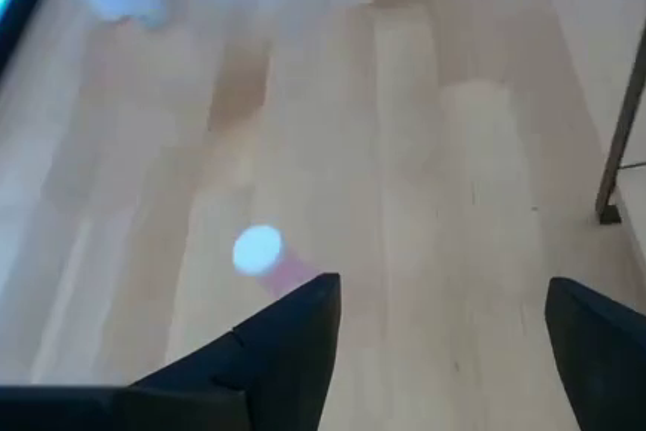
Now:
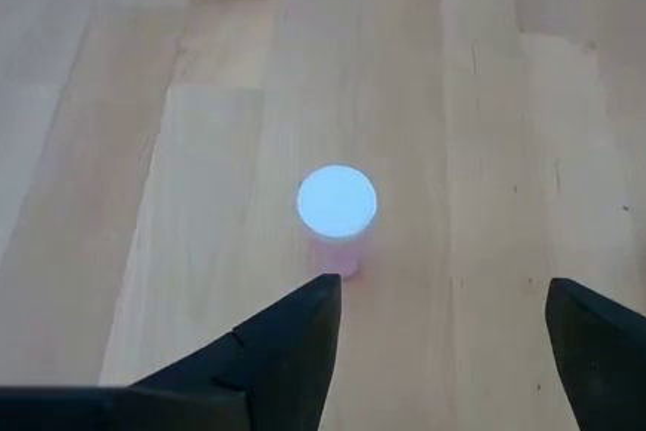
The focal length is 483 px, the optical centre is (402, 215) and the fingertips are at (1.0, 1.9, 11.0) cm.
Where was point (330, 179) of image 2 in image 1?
[255, 236]
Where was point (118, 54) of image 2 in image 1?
[163, 181]
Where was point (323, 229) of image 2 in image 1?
[249, 271]
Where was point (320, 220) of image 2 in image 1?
[248, 265]
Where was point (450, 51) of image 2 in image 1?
[386, 117]
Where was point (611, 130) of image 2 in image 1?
[521, 146]
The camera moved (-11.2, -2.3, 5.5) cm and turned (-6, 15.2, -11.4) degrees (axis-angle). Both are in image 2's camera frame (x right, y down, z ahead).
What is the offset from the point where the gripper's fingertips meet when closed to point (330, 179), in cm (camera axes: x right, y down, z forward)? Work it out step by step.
Same point in image 1: (255, 236)
Lens distortion: small
With the camera's turn undone = (255, 236) rotated by (6, -15.2, 11.4) degrees = (102, 137)
Disparity in x = 102 - 330 = -228 px
Pixels from centre = 102 - 402 = -300 px
Depth = (focal length * move right - pixels from centre * move ahead) / disparity = (483 * (-11.2) - (-300) * 5.5) / (-228) = (-5409.6 - (-1650)) / (-228) = -3759.6 / (-228) = 16.5 cm
Right of the camera = (x - centre x) * depth / focal length = (330 - 402) * 16.5 / 483 = -2.5 cm
Down from the camera = (y - centre y) * depth / focal length = (179 - 215) * 16.5 / 483 = -1.2 cm
From the fingertips = (right, down, depth) - fingertips = (-2.5, -1.2, 16.5) - (1.0, 1.9, 11.0) = (-3.5, -3.1, 5.5) cm
Between the fingers? no
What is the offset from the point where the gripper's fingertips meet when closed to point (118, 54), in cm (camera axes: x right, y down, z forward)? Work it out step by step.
Same point in image 1: (163, 181)
Lens distortion: small
With the camera's turn undone = (163, 181) rotated by (6, -15.2, 11.4) degrees = (-12, 46)
Disparity in x = -12 - 118 = -130 px
Pixels from centre = -12 - 402 = -414 px
Depth = (focal length * move right - pixels from centre * move ahead) / disparity = (483 * (-11.2) - (-414) * 5.5) / (-130) = (-5409.6 - (-2277)) / (-130) = -3132.6 / (-130) = 24.1 cm
Right of the camera: about -14.4 cm
Down from the camera: about -8.2 cm
From the fingertips = (right, down, depth) - fingertips = (-14.4, -8.2, 24.1) - (1.0, 1.9, 11.0) = (-15.4, -10.1, 13.1) cm
Between the fingers? no
